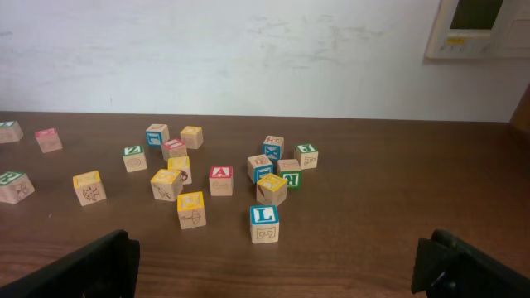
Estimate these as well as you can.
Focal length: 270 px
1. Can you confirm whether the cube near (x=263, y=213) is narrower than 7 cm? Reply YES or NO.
YES
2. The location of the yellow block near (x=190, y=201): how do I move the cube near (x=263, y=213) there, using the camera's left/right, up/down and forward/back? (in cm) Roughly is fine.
Left: 9 cm, then up: 1 cm, then forward: 2 cm
